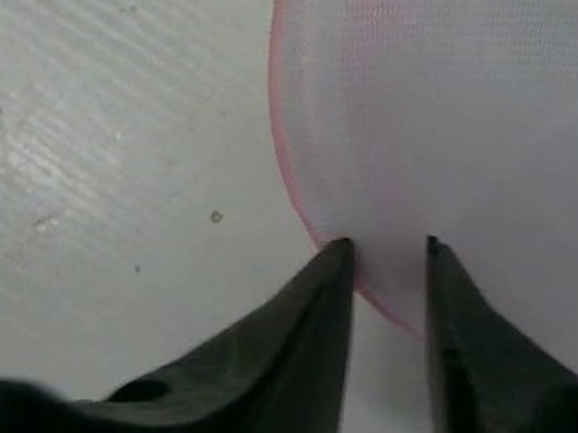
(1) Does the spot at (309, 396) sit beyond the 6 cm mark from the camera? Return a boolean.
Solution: True
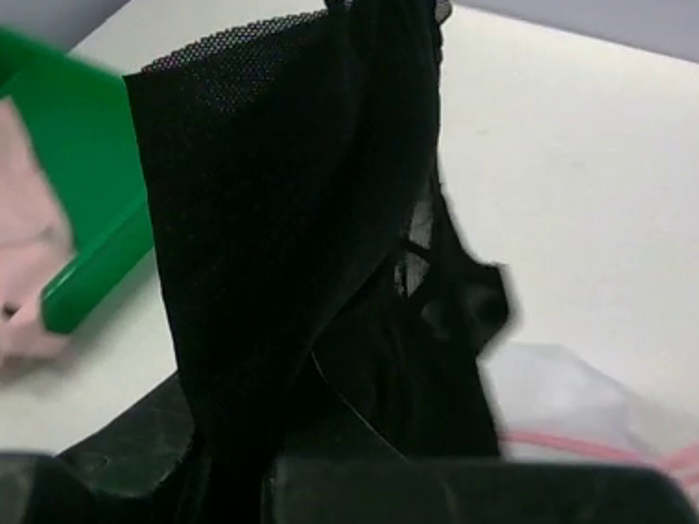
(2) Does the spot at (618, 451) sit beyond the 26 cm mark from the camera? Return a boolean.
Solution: True
